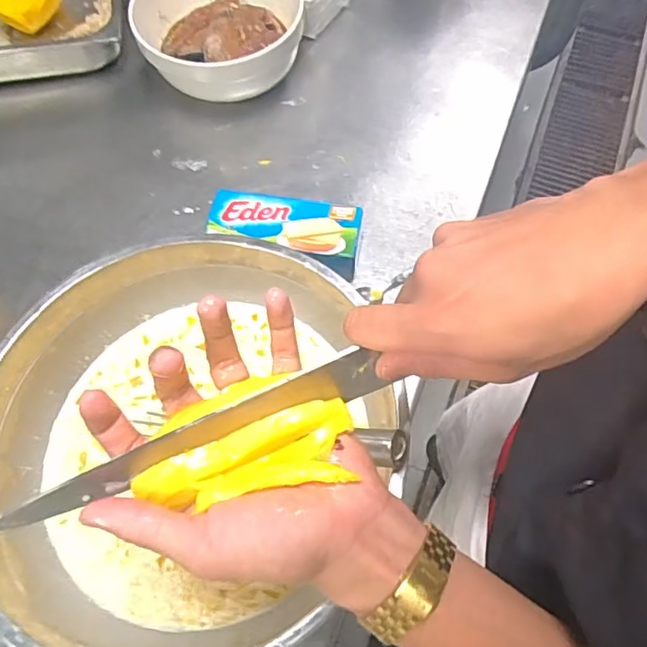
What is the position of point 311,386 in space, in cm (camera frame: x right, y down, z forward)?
(-0.6, 3.4, 29.7)

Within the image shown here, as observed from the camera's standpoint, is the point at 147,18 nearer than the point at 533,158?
Yes

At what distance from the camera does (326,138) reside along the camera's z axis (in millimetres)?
668

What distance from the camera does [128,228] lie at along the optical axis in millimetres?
626

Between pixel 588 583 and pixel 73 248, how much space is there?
0.581m

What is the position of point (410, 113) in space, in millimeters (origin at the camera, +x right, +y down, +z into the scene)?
(111, -268, 683)

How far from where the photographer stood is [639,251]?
8.63 inches

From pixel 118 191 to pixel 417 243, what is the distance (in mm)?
343

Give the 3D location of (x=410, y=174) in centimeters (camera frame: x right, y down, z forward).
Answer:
(10.4, -17.8, 63.9)

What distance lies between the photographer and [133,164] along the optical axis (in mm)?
653

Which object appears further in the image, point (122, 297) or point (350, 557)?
point (122, 297)

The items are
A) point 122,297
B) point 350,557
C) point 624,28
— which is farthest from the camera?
point 624,28

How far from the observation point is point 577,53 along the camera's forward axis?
1.720 m

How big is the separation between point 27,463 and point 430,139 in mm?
542

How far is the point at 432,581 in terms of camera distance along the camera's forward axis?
270 mm

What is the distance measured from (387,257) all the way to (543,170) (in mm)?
1202

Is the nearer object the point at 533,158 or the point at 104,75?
the point at 104,75

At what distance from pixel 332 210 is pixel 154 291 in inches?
7.66

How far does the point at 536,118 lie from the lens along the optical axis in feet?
5.392

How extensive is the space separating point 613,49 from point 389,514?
1.993m

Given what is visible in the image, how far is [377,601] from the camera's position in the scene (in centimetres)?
26.8

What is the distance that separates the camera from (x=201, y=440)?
0.286 metres

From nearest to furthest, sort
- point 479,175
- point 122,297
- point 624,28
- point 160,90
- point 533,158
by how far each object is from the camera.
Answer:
point 122,297 < point 479,175 < point 160,90 < point 533,158 < point 624,28
